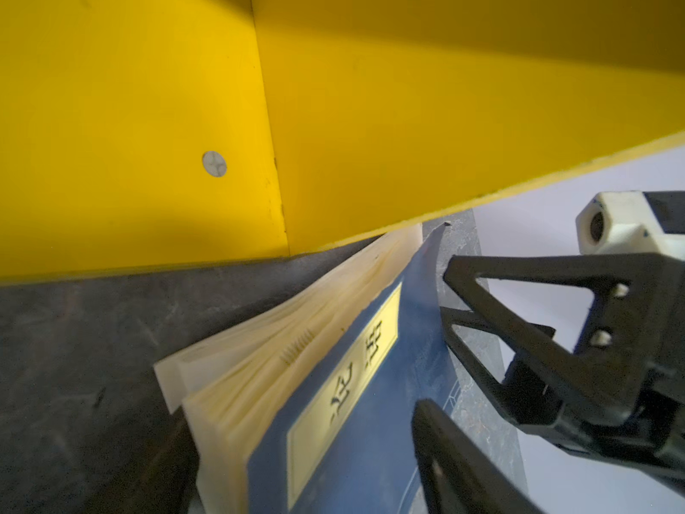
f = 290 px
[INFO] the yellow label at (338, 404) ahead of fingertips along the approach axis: 1 cm
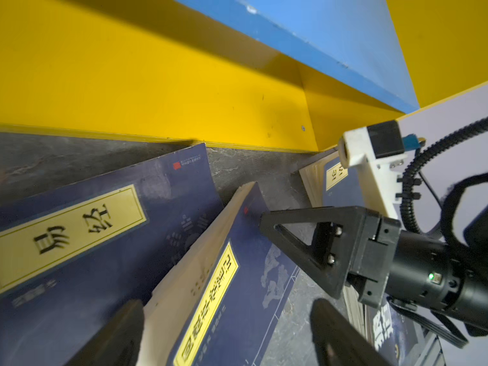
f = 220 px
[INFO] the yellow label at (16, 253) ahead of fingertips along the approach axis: 4 cm
